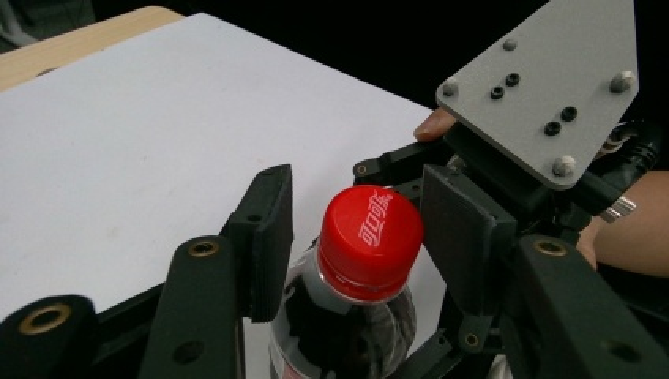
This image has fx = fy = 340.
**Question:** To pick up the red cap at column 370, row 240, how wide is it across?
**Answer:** Somewhere near 31 mm.

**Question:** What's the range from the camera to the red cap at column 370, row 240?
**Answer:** 107 mm from the camera.

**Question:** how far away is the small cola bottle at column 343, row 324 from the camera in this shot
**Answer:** Roughly 122 mm from the viewpoint.

